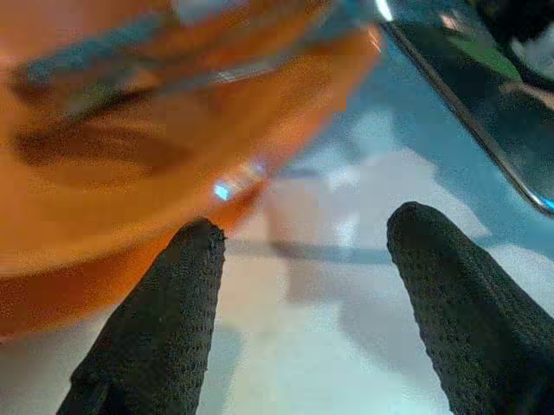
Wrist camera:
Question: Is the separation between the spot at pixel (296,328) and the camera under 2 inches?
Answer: no

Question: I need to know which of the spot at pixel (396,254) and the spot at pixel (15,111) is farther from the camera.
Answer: the spot at pixel (15,111)

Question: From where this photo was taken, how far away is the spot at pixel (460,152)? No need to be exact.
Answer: approx. 7 inches

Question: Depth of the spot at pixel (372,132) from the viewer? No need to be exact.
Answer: approx. 7 inches

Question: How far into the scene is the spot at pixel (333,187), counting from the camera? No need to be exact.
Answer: approx. 7 inches

